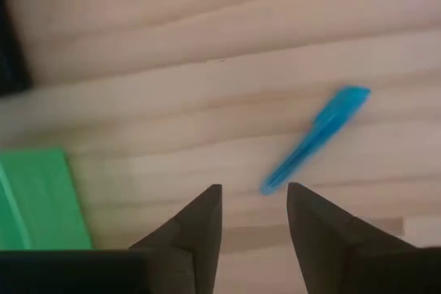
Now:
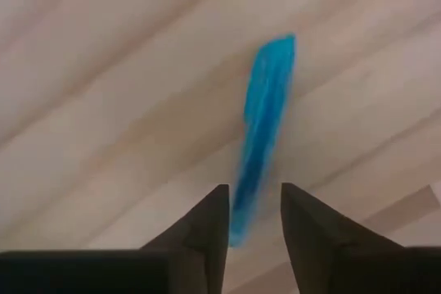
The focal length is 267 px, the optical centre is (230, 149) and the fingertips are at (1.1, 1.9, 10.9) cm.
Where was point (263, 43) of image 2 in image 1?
[347, 85]
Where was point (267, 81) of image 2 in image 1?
[339, 108]
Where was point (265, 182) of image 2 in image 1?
[306, 164]
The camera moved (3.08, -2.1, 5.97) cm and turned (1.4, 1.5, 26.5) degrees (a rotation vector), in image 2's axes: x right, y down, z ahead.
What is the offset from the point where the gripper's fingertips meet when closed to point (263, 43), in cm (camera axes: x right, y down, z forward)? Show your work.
Match in image 1: (347, 85)
Lens distortion: small
With the camera's turn undone = (347, 85) rotated by (-1.4, -1.5, -26.5) degrees = (300, 49)
Disparity in x = 300 - 263 = 37 px
Pixels from centre = 300 - 230 = 70 px
Depth = (focal length × move right - pixels from centre × move ahead) / disparity = (267 × 3.08 - 70 × 5.97) / 37 = (822.36 - 417.9) / 37 = 404.46 / 37 = 10.9 cm
Right of the camera = (x - centre x) × depth / focal length = (263 - 230) × 10.9 / 267 = 1.3 cm
Down from the camera = (y - centre y) × depth / focal length = (43 - 149) × 10.9 / 267 = -4.3 cm
Offset = (right, down, depth) - fingertips = (1.3, -4.3, 10.9) - (1.1, 1.9, 10.9) = (0.2, -6.2, 0.0) cm
Between the fingers? no
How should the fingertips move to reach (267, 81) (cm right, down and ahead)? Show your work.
Match in image 1: (339, 108)
Lens distortion: small
With the camera's turn undone = (339, 108) rotated by (-1.4, -1.5, -26.5) degrees = (303, 73)
Disparity in x = 303 - 267 = 36 px
Pixels from centre = 303 - 230 = 73 px
Depth = (focal length × move right - pixels from centre × move ahead) / disparity = (267 × 3.08 - 73 × 5.97) / 36 = (822.36 - 435.81) / 36 = 386.55 / 36 = 10.7 cm
Right of the camera = (x - centre x) × depth / focal length = (267 - 230) × 10.7 / 267 = 1.5 cm
Down from the camera = (y - centre y) × depth / focal length = (81 - 149) × 10.7 / 267 = -2.7 cm
Offset = (right, down, depth) - fingertips = (1.5, -2.7, 10.7) - (1.1, 1.9, 10.9) = (0.4, -4.6, -0.2) cm
Between the fingers? no
